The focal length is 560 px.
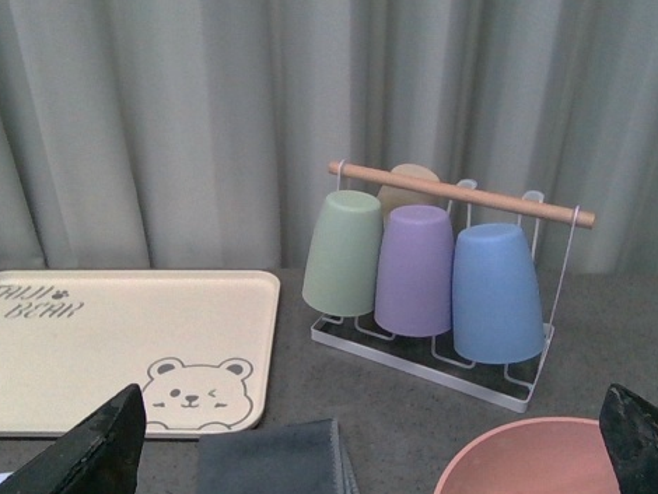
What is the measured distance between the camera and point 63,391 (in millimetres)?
533

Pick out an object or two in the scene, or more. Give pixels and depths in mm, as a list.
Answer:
- pink bowl (469, 493): 359 mm

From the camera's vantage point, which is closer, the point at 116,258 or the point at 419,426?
the point at 419,426

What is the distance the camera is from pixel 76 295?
2.238ft

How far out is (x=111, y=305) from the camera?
664mm

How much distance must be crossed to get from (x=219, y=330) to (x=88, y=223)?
0.784 feet

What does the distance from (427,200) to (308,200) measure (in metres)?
0.205

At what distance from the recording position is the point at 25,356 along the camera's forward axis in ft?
1.899

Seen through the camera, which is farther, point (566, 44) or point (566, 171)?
point (566, 171)

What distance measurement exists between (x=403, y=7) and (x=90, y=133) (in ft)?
1.264

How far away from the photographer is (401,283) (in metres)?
0.504

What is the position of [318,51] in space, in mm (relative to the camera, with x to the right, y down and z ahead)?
(-12, -217, 627)

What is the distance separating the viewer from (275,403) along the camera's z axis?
0.521 meters

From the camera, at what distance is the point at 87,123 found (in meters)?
0.640

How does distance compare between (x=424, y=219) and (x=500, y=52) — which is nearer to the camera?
(x=424, y=219)

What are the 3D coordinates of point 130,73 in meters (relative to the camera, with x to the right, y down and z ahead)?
(-0.227, -0.198, 0.640)

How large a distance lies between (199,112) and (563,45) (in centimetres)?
41.5

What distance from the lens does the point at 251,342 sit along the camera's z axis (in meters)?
0.600
